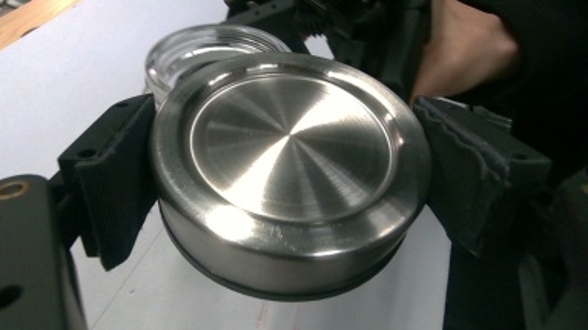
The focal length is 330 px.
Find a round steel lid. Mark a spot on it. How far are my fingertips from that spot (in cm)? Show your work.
Where the fingertips would meet: at (277, 133), depth: about 10.8 cm
Round steel lid: at (290, 154), depth: about 9.1 cm
Forward = object depth - fingertip depth = 9.1 - 10.8 = -1.7 cm
Right of the fingertips: about 0.3 cm
Down from the fingertips: about 0.6 cm
Straight-line distance = sqrt(forward^2 + right^2 + down^2) = sqrt((-1.7)^2 + 0.3^2 + 0.6^2) = 1.8 cm
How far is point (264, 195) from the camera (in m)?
0.082
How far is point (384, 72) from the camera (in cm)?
13.5
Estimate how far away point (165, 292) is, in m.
0.223
